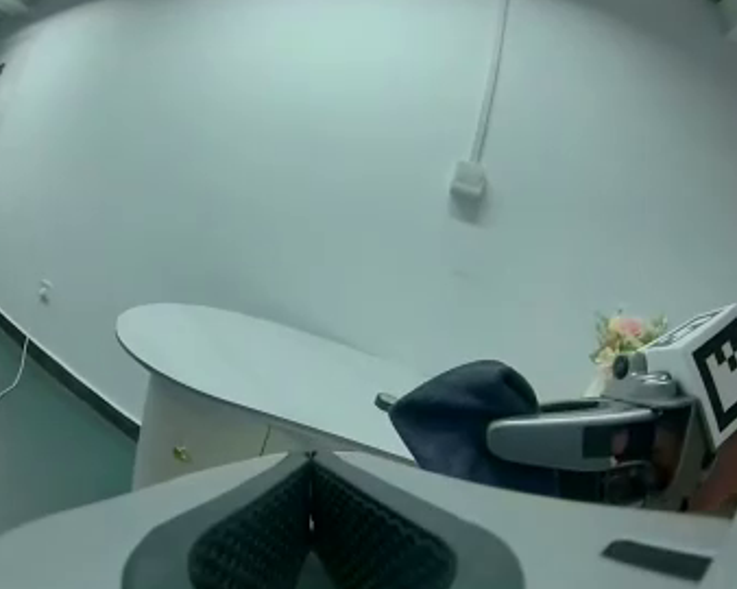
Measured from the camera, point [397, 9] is 99.2 cm away.
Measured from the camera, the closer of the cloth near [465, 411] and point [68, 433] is the cloth near [465, 411].
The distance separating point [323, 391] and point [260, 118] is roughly 97.7 cm.
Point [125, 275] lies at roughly 111.4 cm from the camera.
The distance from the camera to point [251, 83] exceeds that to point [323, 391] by 47.4 cm.
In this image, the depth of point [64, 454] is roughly 82.8 cm.
